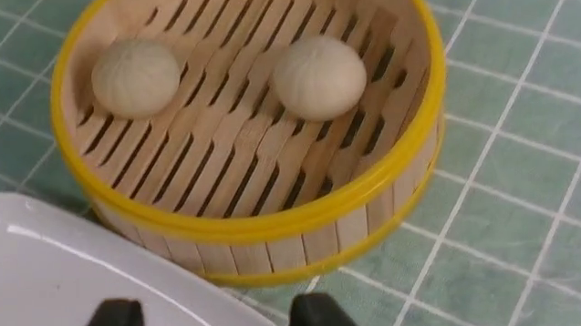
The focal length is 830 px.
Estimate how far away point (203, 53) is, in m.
0.542
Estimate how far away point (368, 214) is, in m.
0.431
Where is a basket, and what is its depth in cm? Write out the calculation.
Position in the image: (254, 192)
Opposite edges: (52, 107), (441, 107)
Size in pixels = 441 − 52 = 389 px
Physical size ≈ 21.9 cm
Depth = focal length × physical size / size in pixels = 830 × 21.9 / 389 = 46.7 cm
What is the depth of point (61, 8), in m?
0.644
